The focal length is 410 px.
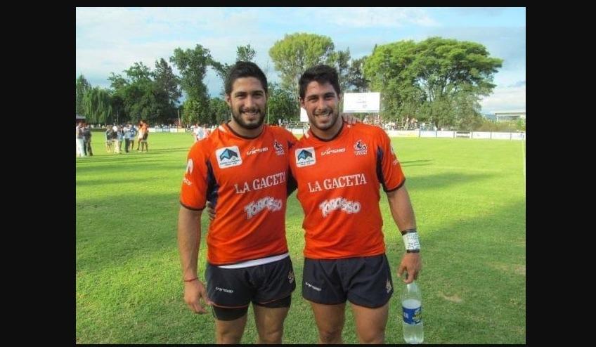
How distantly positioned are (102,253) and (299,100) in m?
4.68

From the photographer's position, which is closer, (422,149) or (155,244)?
(155,244)

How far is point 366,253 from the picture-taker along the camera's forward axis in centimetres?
315

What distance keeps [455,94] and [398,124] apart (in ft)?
32.5

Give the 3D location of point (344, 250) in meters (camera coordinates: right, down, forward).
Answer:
(0.35, 0.58, 3.14)

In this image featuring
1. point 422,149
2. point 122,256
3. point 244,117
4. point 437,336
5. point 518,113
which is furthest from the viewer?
point 518,113

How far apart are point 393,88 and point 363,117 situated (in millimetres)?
6999

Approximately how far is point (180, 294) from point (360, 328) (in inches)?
106

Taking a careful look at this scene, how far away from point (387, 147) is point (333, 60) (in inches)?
3022

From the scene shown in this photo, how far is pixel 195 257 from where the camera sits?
3.15m

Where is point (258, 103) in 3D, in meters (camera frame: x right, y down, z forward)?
(-0.30, -0.53, 3.15)

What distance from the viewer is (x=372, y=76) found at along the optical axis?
71375 millimetres

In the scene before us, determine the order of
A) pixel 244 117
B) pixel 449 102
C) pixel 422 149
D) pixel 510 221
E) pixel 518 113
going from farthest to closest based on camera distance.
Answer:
pixel 518 113, pixel 449 102, pixel 422 149, pixel 510 221, pixel 244 117

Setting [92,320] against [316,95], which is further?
[92,320]

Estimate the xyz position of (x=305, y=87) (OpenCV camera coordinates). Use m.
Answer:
(0.06, -0.67, 3.24)

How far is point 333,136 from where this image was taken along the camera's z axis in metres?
3.25

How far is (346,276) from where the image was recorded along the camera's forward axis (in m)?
3.12

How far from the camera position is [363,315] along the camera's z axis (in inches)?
121

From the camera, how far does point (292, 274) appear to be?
334 cm

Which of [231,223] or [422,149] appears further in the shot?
[422,149]

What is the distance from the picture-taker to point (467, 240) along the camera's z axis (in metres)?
6.99

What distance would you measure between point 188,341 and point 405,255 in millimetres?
2269

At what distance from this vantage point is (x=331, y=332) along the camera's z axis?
3184mm
